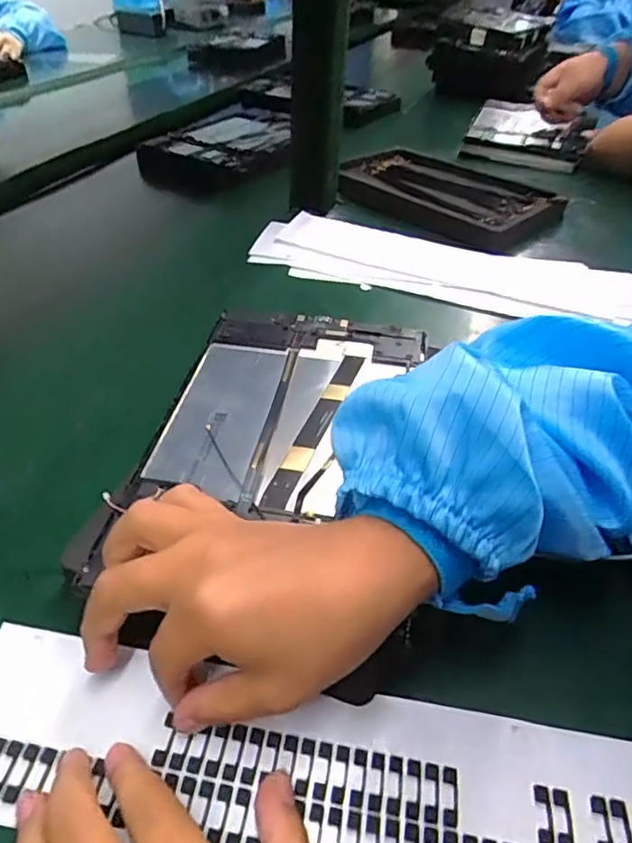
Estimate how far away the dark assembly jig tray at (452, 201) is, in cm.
65.9
